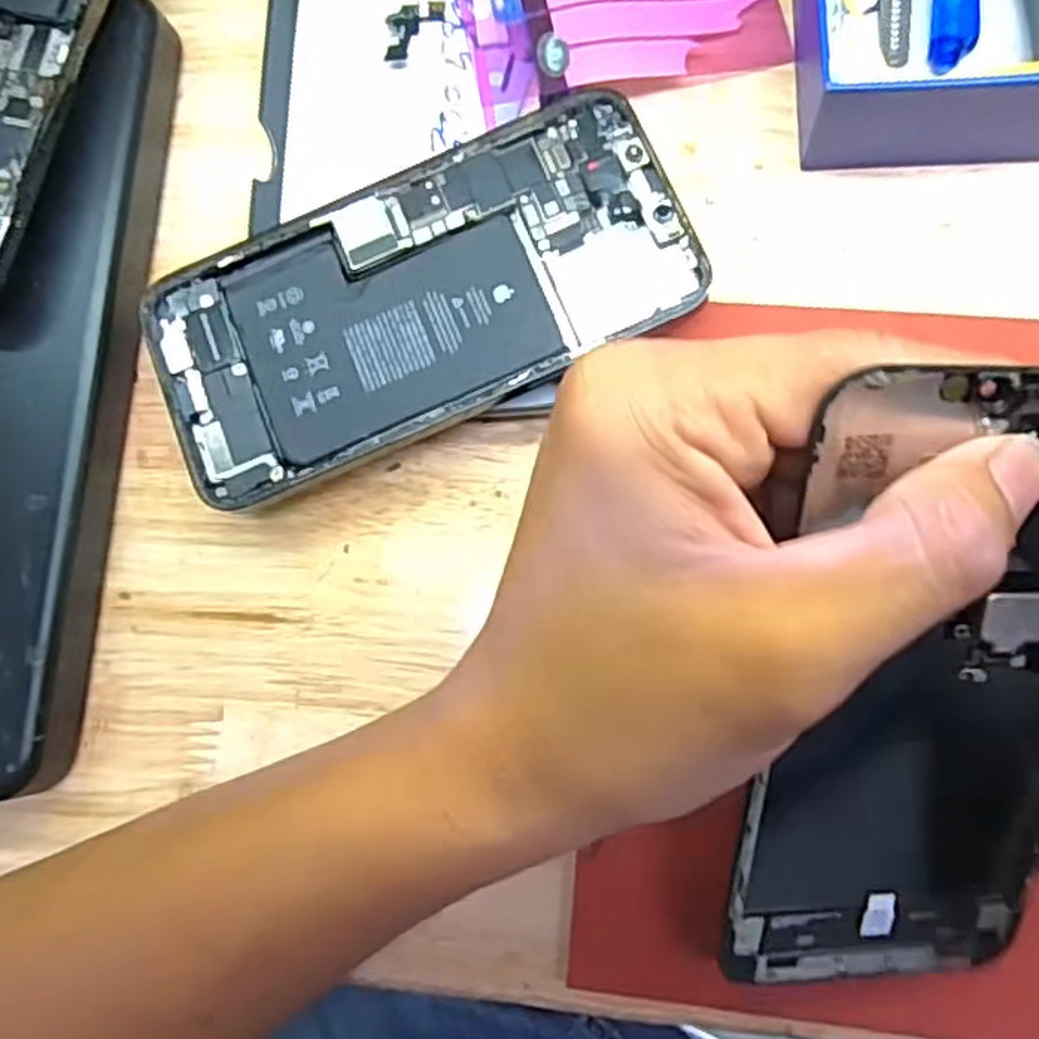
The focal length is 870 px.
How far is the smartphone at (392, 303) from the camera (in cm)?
25.8
